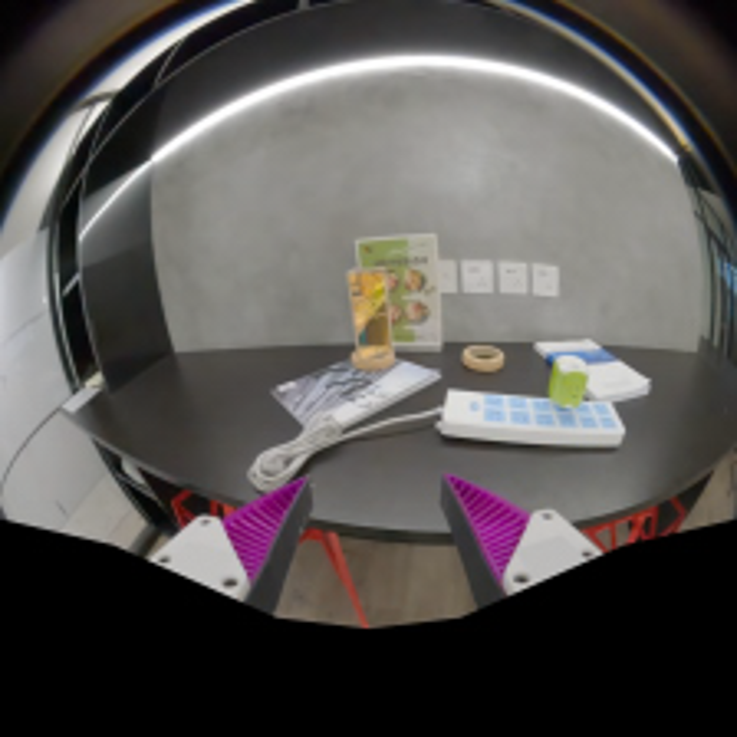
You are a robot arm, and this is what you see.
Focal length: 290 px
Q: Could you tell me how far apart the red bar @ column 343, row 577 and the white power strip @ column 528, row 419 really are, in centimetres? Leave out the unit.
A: 73.3
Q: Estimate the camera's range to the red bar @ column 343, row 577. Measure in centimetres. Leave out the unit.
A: 71.5
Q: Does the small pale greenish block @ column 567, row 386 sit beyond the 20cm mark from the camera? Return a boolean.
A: true
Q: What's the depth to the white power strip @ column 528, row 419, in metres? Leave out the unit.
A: 0.389
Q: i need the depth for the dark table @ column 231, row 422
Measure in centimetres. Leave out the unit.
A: 52.5
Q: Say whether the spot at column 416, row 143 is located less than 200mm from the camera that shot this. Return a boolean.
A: false
